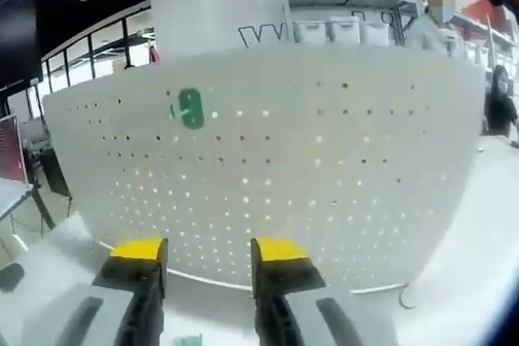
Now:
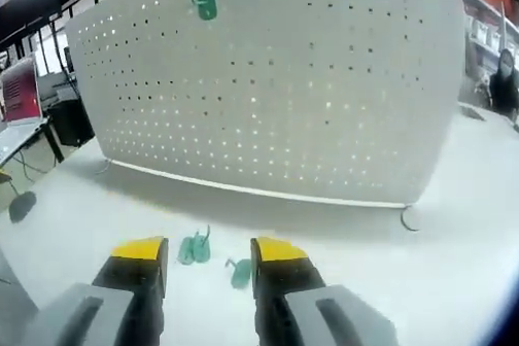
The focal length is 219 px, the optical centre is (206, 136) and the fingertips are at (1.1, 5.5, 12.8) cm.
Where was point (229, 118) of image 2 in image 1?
[221, 217]
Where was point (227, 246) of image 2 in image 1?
out of view
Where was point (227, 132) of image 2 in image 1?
[218, 233]
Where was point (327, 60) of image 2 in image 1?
[330, 161]
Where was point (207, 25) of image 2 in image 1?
[193, 134]
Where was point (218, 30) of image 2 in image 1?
[207, 137]
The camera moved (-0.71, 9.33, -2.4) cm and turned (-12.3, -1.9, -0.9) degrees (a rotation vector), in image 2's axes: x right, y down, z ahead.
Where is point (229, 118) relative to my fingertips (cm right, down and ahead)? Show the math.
Same point in image 1: (221, 217)
Lens distortion: too large to triangulate
Estimated depth ≈ 32.4 cm
Right of the camera = (x − centre x) × depth / focal length = (229 − 206) × 32.4 / 219 = 3.4 cm
Down from the camera = (y − centre y) × depth / focal length = (118 − 136) × 32.4 / 219 = -2.7 cm
From the fingertips = (right, down, depth) − fingertips = (3.4, -2.7, 32.4) − (1.1, 5.5, 12.8) = (2.3, -8.2, 19.6) cm
Would the fingertips close on that exact spot? no
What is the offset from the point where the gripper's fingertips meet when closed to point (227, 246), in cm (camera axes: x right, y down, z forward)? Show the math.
Same point in image 1: out of view, so can't triangulate
Estimated depth ≈ 29.1 cm
Right of the camera ≈ 3.2 cm
Down from the camera ≈ 16.2 cm
From the fingertips = (right, down, depth) − fingertips = (3.2, 16.2, 29.1) − (1.1, 5.5, 12.8) = (2.1, 10.7, 16.3) cm
Would the fingertips close on that exact spot? no
